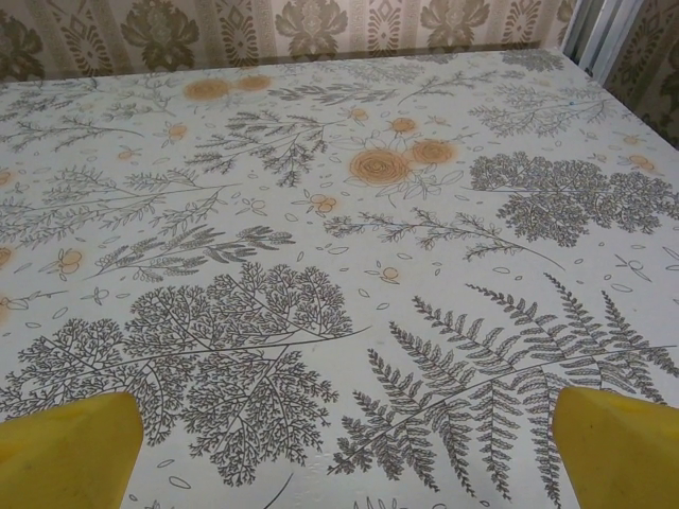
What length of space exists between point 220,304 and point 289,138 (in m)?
0.15

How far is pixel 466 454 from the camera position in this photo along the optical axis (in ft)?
0.52

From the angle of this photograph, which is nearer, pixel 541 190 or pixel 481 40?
pixel 541 190

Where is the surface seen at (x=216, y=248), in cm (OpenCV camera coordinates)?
(-7.0, -0.3, 23.1)

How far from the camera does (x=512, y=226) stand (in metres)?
0.24

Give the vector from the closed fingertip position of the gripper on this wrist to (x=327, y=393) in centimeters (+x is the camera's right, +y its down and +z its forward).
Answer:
(-0.8, 2.3, 8.1)

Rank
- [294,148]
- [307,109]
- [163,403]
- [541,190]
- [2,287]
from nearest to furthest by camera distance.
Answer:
1. [163,403]
2. [2,287]
3. [541,190]
4. [294,148]
5. [307,109]

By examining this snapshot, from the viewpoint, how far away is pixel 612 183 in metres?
0.27

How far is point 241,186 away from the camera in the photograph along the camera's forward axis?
0.880 ft

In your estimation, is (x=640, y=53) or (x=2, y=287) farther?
(x=640, y=53)

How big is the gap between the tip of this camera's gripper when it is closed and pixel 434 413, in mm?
89

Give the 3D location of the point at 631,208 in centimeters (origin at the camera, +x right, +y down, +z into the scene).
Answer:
(17.7, -2.8, 25.1)

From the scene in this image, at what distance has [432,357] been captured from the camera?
7.30 inches

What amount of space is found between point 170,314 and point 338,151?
0.524ft

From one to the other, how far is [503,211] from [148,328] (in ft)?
0.68

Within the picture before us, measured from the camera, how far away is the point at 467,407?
0.17 meters

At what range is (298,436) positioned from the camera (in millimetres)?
163

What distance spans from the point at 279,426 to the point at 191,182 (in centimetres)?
17.3

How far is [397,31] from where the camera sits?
1.349ft

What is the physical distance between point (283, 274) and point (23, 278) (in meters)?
0.14

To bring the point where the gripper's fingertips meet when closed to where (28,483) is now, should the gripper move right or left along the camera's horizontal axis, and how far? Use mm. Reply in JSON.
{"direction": "left", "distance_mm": 49}

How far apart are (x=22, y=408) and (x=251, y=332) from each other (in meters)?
0.10

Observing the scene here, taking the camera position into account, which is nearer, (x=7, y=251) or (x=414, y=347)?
(x=414, y=347)

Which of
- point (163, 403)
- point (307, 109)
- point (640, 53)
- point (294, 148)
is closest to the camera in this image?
point (163, 403)

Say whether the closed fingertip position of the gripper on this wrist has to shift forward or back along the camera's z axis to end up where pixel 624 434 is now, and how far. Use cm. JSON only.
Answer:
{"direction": "back", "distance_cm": 2.1}

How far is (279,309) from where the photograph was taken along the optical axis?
0.667 feet

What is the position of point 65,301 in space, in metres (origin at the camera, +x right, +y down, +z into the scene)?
(-0.140, 0.024, 0.207)
